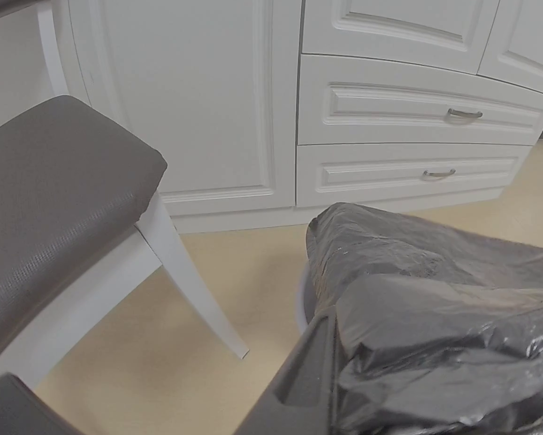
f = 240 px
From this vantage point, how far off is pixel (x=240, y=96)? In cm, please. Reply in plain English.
The picture puts pixel (x=240, y=96) at a depth of 40.9 centimeters.

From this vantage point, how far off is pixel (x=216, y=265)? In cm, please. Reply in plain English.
The picture puts pixel (x=216, y=265) at a depth of 61.6 centimeters.

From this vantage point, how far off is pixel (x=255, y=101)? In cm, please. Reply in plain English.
The picture puts pixel (x=255, y=101) at a depth of 41.5 centimeters.

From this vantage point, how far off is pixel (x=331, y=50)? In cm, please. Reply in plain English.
The picture puts pixel (x=331, y=50) at a depth of 34.3 centimeters.

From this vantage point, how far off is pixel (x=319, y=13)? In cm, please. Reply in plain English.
The picture puts pixel (x=319, y=13) at a depth of 30.0 centimeters.

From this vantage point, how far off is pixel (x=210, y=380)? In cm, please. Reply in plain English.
The picture puts pixel (x=210, y=380) at a depth of 43.5 centimeters.

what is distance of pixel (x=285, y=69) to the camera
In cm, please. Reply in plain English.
In this image, the depth of pixel (x=285, y=69) is roughly 37.2 centimeters.

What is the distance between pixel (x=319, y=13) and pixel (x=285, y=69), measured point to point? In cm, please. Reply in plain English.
The vector from pixel (x=319, y=13) to pixel (x=285, y=69) has a length of 10.9 centimeters.

